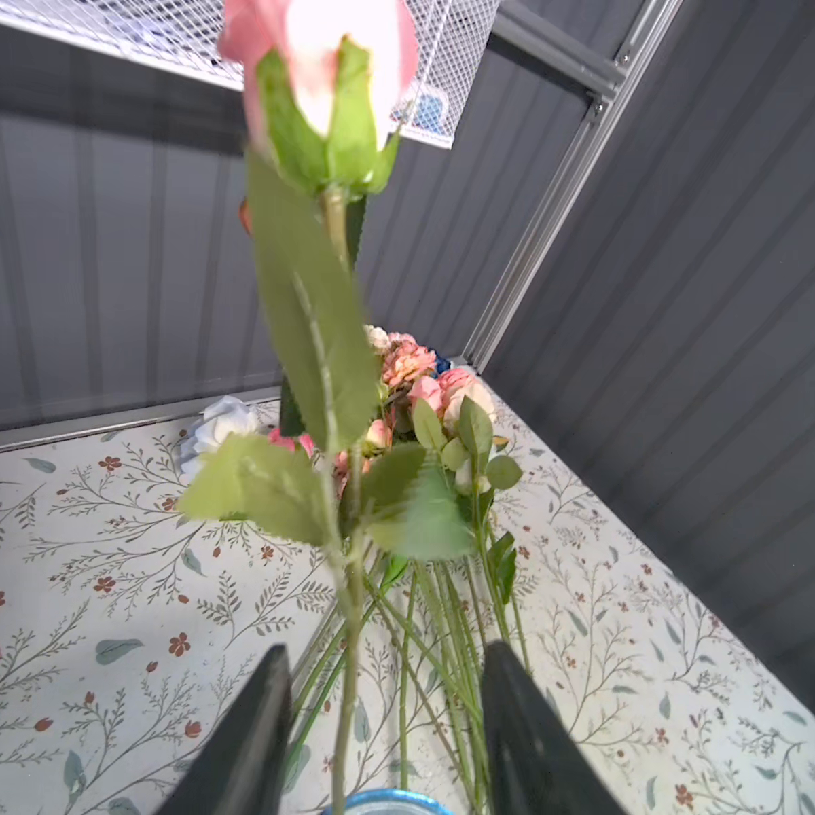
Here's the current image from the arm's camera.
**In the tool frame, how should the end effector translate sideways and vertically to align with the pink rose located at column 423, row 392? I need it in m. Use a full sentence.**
To line the gripper up with the pink rose located at column 423, row 392 in its own frame, it should move 0.050 metres right and 0.137 metres down.

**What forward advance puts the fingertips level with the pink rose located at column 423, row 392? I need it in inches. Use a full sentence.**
Measured along the approach axis, the fingertips are short of the pink rose located at column 423, row 392 by 16.7 inches.

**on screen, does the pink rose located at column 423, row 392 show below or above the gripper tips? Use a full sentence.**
In the image, the pink rose located at column 423, row 392 is above the gripper tips.

